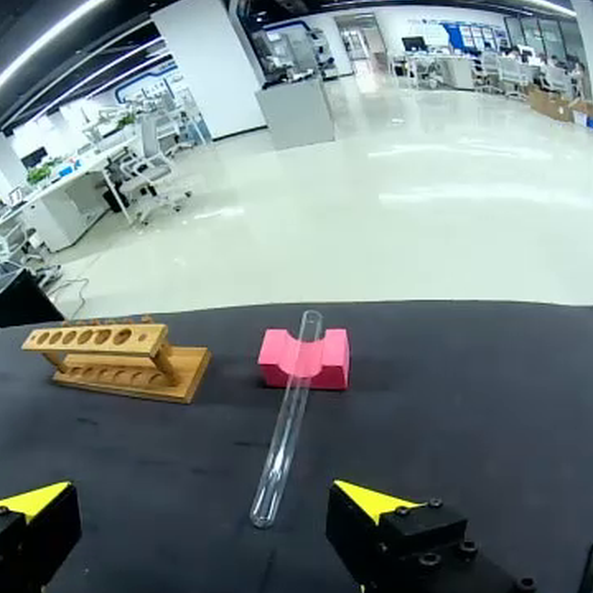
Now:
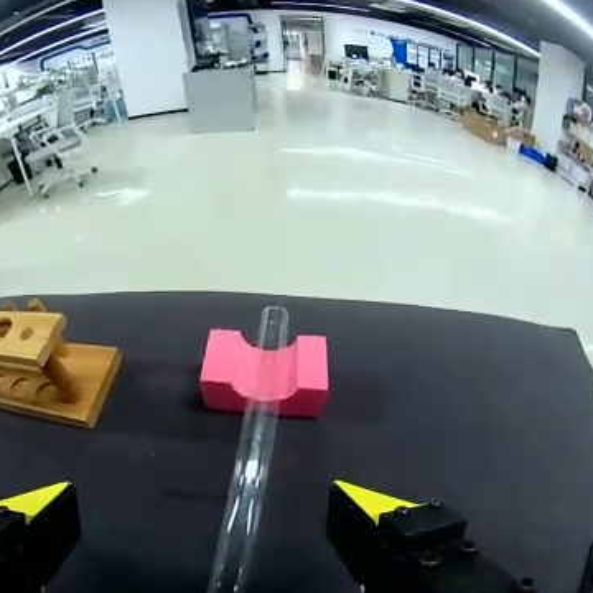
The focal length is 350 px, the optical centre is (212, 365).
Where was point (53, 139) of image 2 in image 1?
[143, 168]
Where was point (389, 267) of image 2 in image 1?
[475, 265]
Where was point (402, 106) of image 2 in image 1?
[470, 94]
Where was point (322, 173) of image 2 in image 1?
[403, 176]
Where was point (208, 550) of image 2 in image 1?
[258, 480]
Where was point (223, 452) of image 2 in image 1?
[276, 414]
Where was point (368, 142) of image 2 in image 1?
[443, 137]
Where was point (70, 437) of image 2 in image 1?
[172, 409]
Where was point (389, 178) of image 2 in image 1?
[468, 173]
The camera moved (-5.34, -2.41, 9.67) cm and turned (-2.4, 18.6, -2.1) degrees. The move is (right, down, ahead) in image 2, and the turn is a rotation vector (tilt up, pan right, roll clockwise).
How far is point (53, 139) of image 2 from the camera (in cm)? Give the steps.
Same point in image 1: (143, 168)
Lens distortion: too large to triangulate
Depth by eye ≈ 242.2 cm
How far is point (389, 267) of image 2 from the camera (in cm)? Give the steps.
Same point in image 1: (475, 265)
Lens distortion: too large to triangulate
Depth by eye ≈ 156.5 cm
